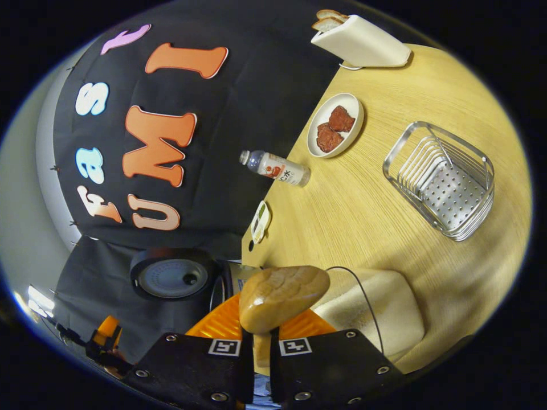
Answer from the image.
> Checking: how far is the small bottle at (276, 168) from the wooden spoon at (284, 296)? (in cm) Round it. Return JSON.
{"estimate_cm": 39}
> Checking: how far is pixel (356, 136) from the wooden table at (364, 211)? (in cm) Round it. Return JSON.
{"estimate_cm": 18}
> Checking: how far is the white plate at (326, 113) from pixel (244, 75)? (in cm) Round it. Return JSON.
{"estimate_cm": 31}
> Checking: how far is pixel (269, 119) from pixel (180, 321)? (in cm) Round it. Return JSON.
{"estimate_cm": 141}
